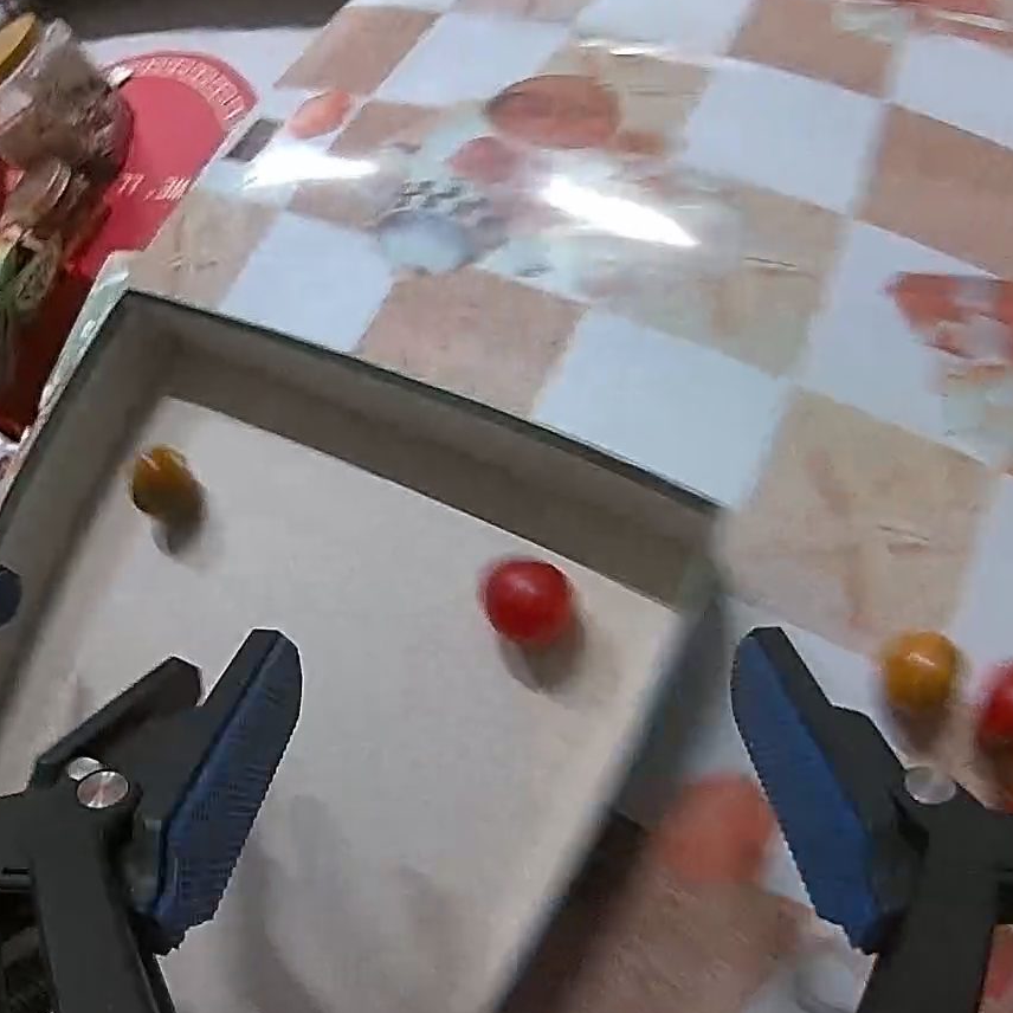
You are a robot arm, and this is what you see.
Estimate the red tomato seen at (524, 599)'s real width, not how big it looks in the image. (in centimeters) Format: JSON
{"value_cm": 2.2}
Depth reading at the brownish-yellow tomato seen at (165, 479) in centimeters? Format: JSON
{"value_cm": 21.4}
